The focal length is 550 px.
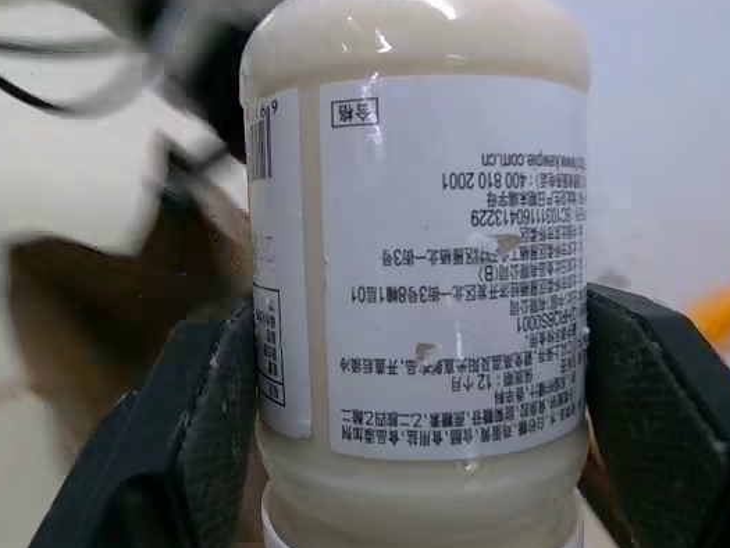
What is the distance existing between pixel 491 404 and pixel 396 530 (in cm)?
2.1

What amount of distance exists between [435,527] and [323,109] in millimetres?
59

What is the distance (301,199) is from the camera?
3.07 inches

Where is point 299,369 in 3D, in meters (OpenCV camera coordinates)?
(-0.009, 0.014, 0.079)

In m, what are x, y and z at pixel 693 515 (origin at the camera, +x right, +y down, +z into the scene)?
(0.037, 0.027, 0.063)

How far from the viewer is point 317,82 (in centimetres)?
7.6

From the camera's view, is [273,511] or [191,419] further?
[273,511]

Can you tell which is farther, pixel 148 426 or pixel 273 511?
pixel 273 511

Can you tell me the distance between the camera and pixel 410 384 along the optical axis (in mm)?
73

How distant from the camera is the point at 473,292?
0.241 ft

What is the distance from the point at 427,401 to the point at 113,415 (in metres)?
0.039

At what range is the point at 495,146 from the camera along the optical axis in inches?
2.90

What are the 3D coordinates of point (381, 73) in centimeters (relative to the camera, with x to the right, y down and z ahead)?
(0.2, -2.7, 7.3)

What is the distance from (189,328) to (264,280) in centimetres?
1.3

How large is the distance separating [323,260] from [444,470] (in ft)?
0.106

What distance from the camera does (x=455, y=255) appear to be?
73mm

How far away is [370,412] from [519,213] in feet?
0.110

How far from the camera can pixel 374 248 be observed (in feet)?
0.241

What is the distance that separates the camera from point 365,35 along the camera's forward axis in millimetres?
73

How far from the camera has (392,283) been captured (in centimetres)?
7.3
